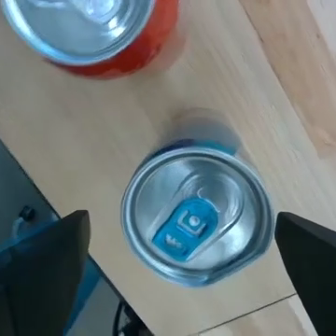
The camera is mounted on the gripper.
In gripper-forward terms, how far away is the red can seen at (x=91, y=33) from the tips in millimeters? 13 millimetres
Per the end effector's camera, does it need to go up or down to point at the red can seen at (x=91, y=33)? up
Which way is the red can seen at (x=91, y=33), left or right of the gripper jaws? left
